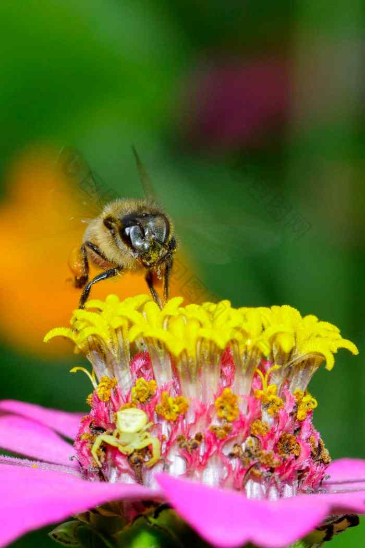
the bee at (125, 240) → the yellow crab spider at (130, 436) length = 2.1 centimeters
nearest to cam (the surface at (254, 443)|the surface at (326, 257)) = the surface at (254, 443)
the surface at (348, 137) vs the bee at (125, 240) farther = the surface at (348, 137)
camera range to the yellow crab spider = 8.8 centimeters
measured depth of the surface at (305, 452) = 9.1 centimeters
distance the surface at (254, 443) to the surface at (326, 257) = 6.1 centimeters
